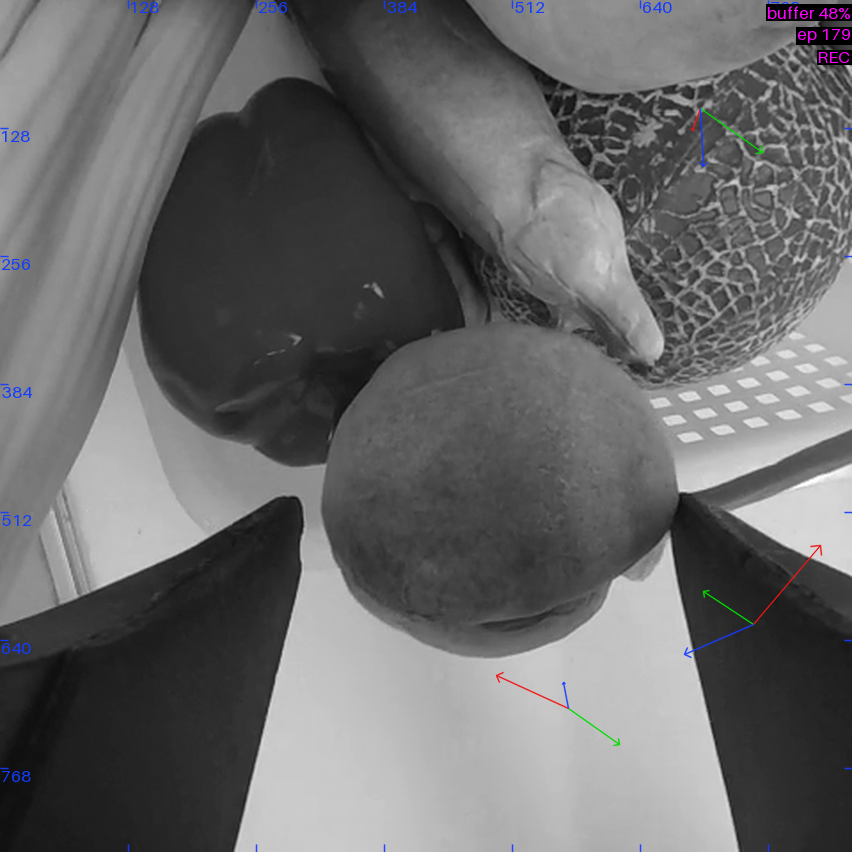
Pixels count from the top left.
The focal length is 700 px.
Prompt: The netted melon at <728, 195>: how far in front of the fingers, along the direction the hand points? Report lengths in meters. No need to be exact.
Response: 0.06

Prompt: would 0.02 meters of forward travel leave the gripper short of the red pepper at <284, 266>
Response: yep

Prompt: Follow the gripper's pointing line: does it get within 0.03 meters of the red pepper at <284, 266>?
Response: nope

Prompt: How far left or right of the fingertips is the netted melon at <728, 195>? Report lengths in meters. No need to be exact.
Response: right: 0.06

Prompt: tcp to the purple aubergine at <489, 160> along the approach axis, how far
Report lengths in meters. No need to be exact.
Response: 0.05

